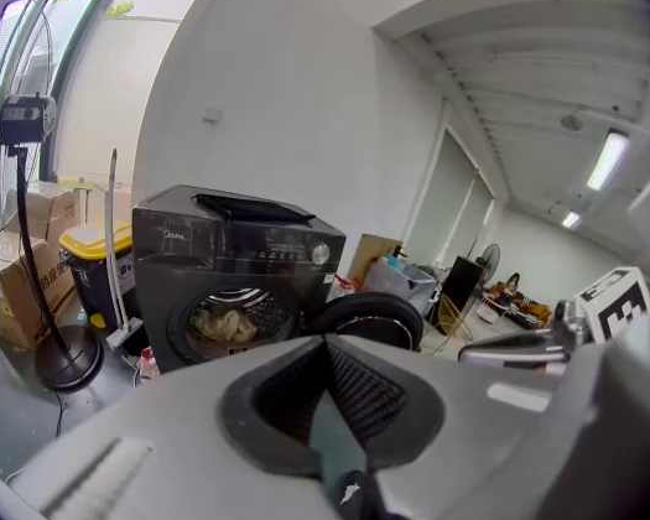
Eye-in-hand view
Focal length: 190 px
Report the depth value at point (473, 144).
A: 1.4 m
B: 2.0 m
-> B
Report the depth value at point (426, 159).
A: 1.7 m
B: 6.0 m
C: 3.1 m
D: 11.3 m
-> A
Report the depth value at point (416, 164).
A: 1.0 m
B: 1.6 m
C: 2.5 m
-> B
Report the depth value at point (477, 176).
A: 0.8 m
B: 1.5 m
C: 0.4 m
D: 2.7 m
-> D
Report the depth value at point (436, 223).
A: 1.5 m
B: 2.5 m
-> B
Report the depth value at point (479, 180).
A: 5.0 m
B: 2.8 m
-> B
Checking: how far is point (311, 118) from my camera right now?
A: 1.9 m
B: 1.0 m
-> B
